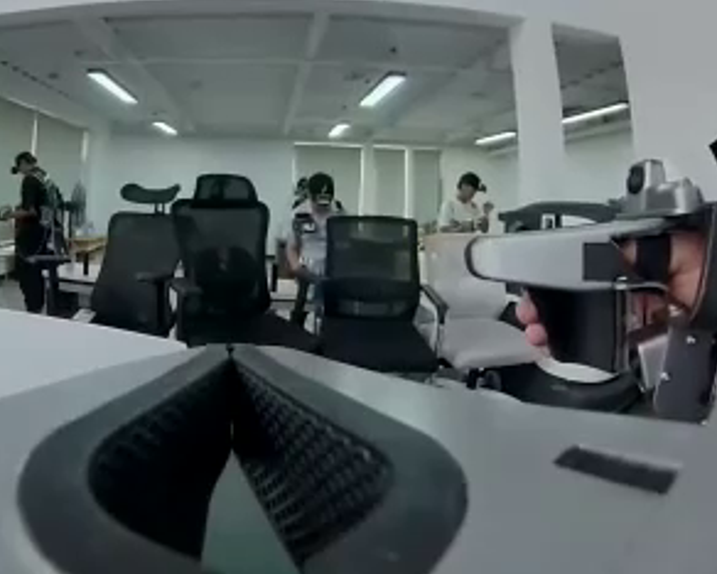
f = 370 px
Q1. How far away from the viewer does the spot at (531, 212) sit? Use a full sentence.
A1. From the lens, the spot at (531, 212) is about 6.9 feet away.

Q2. Taking depth into account, what's the distance between the spot at (101, 104) and the spot at (146, 278)? Use a full sentence.
A2. The spot at (101, 104) and the spot at (146, 278) sit about 14.8 feet from each other.

Q3. I'm wondering how far the spot at (79, 25) is from the spot at (450, 271). Use a full sentence.
A3. The vector from the spot at (450, 271) to the spot at (79, 25) has a length of 11.2 feet.

Q4. Out of the spot at (146, 278) and the spot at (249, 72), which one is the farther away? Use a full sentence.
A4. Out of the spot at (146, 278) and the spot at (249, 72), the one further from the camera is the spot at (249, 72).

Q5. Work out how far the spot at (276, 163) is from the spot at (249, 72). Use a full sentence.
A5. The real-world distance between the spot at (276, 163) and the spot at (249, 72) is approximately 5.0 feet.

Q6. I want the one farther from the camera, the spot at (79, 25) or the spot at (101, 104). Use a full sentence.
A6. Seen from the camera, of the spot at (79, 25) and the spot at (101, 104) the further one is the spot at (101, 104).

